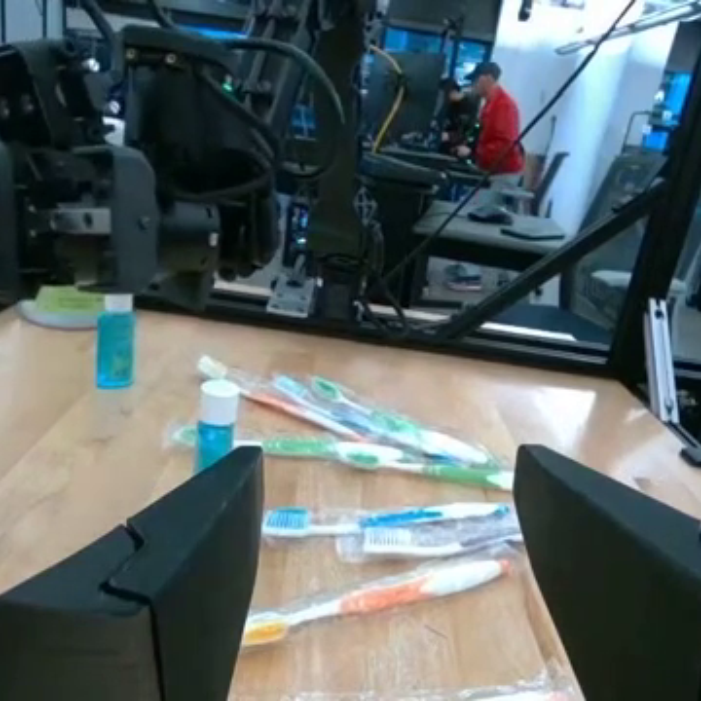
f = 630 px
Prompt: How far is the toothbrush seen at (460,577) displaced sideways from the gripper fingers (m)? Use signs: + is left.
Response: -0.067

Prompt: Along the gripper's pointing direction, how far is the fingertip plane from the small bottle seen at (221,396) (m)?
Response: 0.238

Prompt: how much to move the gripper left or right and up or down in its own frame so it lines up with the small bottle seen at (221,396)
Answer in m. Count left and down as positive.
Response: 0.073, 0.091

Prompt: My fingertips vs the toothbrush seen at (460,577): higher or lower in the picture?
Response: higher

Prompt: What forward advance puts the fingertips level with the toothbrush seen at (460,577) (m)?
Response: 0.207

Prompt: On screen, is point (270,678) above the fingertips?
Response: no

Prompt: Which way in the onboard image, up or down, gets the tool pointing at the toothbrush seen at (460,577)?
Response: down

